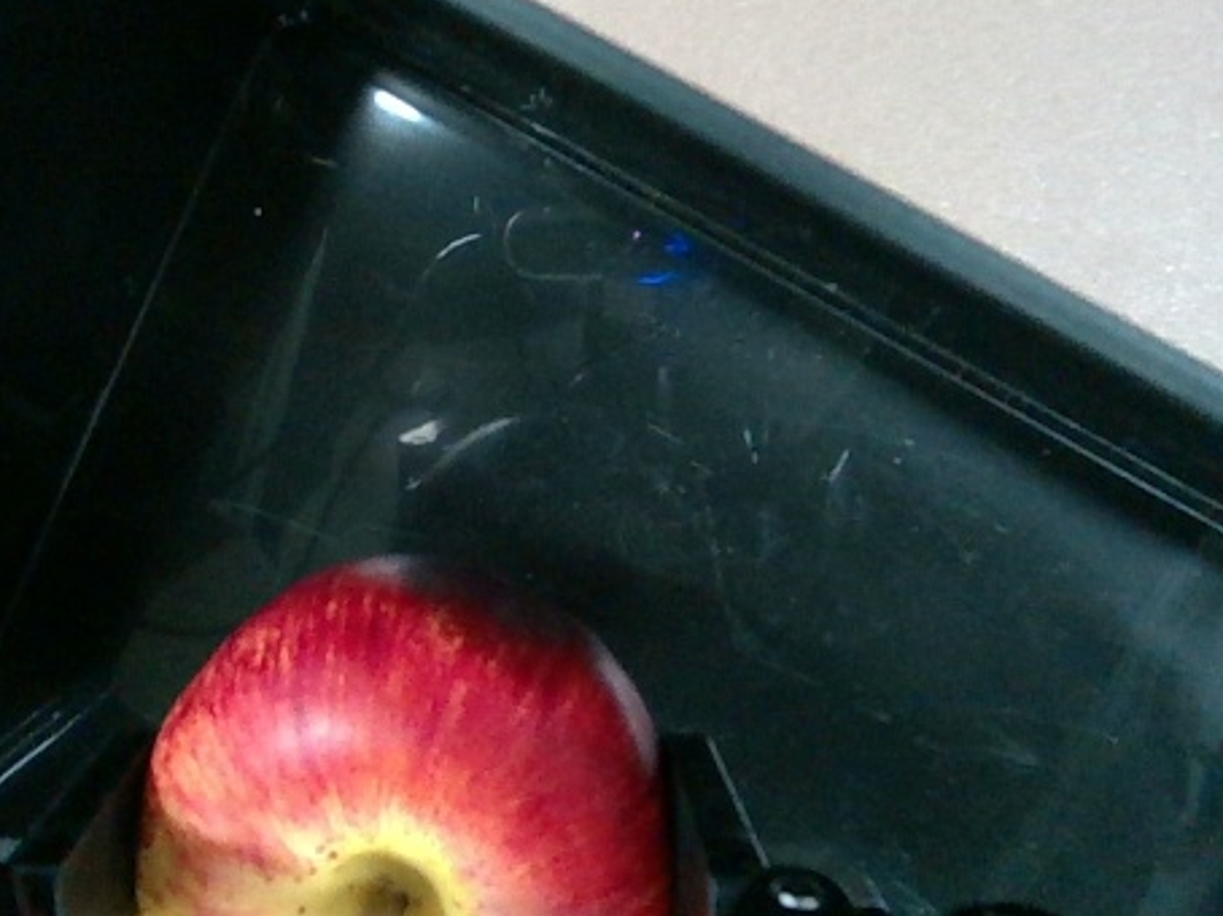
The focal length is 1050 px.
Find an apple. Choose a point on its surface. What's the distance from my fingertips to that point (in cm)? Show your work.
Where the fingertips would meet: pixel (409, 807), depth ~ 16.4 cm
Apple: pixel (408, 820), depth ~ 12.6 cm
Forward = object depth - fingertip depth = 12.6 - 16.4 = -3.8 cm
Right of the fingertips ~ 0.2 cm
Down from the fingertips ~ -1.3 cm
Straight-line distance = sqrt(forward**2 + right**2 + down**2) = sqrt((-3.8)**2 + 0.2**2 + (-1.3)**2) = 4.0 cm
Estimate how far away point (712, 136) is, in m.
0.091
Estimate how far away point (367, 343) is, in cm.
20.3
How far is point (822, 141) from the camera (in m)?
0.182
